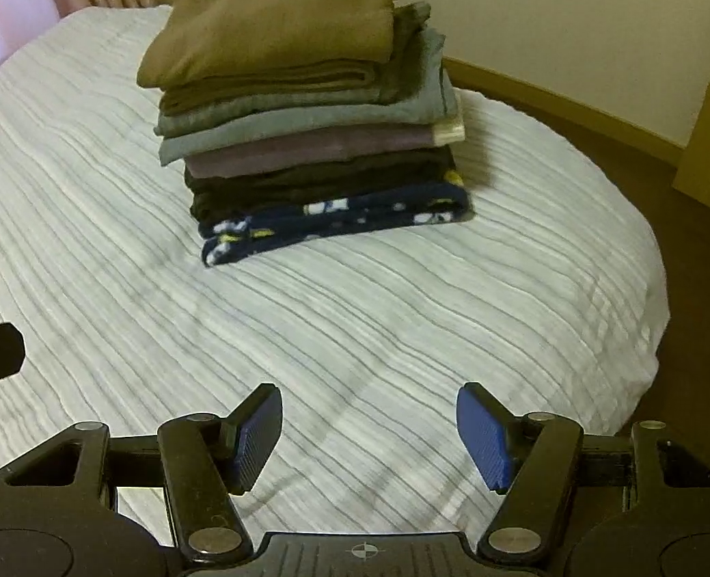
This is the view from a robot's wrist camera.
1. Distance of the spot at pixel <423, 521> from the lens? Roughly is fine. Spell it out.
Three hundred forty-two millimetres
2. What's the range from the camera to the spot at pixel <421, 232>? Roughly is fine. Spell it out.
Five hundred two millimetres
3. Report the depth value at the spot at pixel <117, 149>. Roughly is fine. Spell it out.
Six hundred ninety-four millimetres
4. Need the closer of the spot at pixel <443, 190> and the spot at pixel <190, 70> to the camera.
The spot at pixel <190, 70>
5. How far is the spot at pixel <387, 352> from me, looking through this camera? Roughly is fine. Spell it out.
Four hundred thirty-three millimetres
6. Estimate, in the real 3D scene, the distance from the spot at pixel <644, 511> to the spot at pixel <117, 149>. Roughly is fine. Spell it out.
Seven hundred eighty-six millimetres
